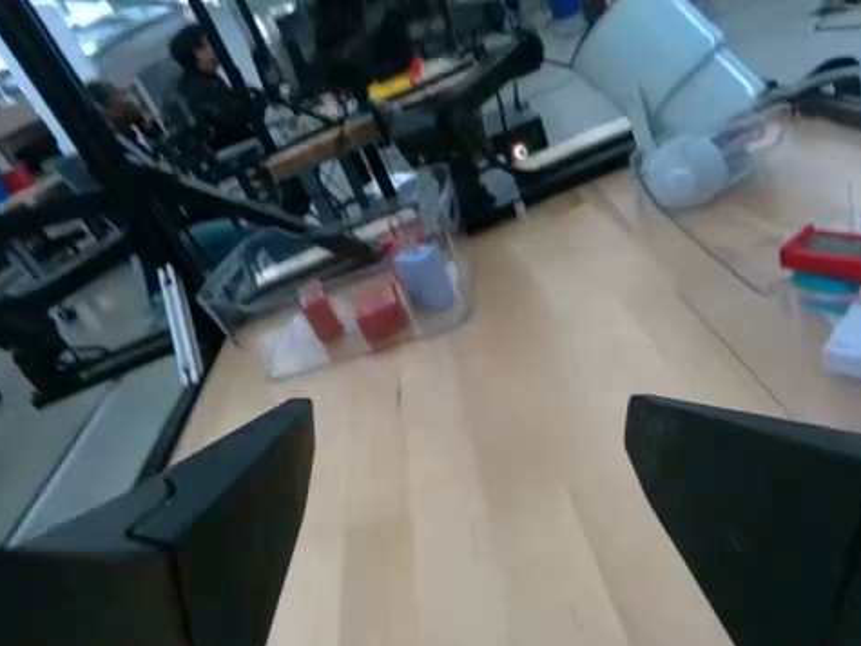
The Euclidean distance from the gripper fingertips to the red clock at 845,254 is 14.0 inches.
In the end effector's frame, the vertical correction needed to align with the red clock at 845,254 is 1.1 inches down.
